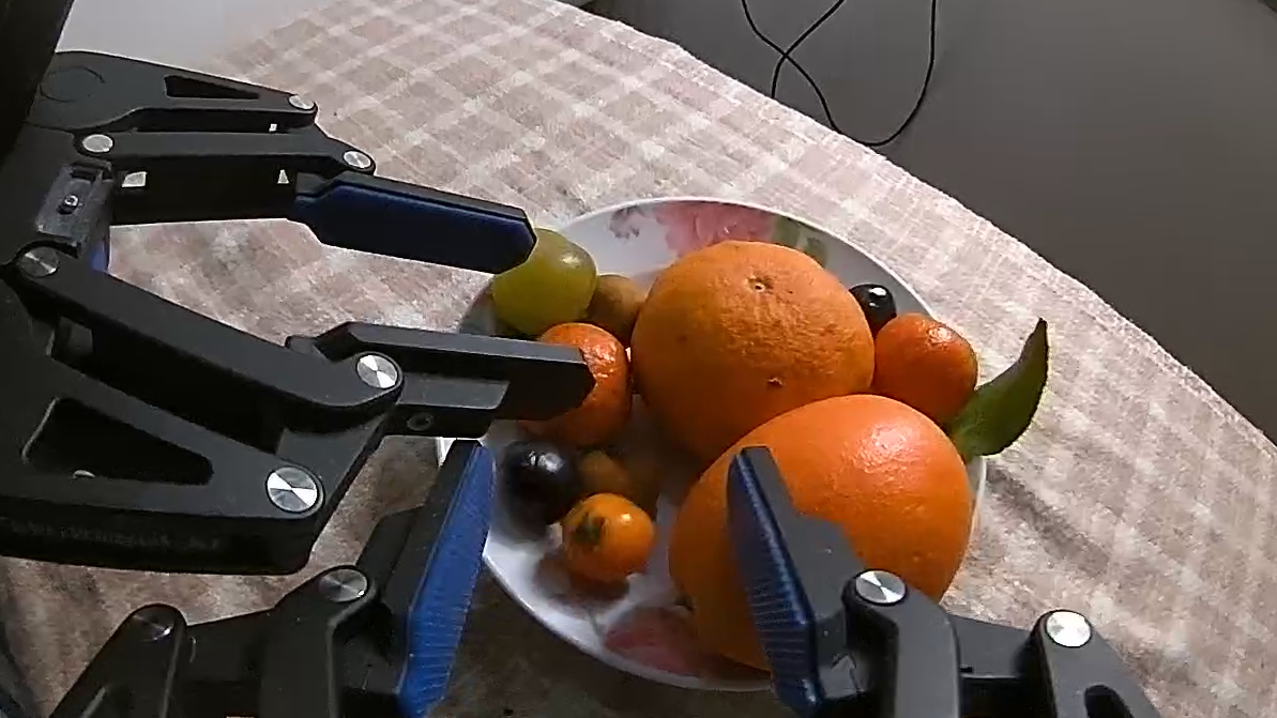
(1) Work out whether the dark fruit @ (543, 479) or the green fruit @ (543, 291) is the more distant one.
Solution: The green fruit is the more distant one.
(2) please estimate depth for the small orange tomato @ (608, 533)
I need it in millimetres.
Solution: 157 millimetres.
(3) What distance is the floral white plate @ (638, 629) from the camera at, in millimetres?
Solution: The camera is 155 millimetres from the floral white plate @ (638, 629).
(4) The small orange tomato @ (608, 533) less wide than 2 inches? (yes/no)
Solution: yes
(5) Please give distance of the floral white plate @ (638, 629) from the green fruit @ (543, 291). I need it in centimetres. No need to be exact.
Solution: I get 10 centimetres.
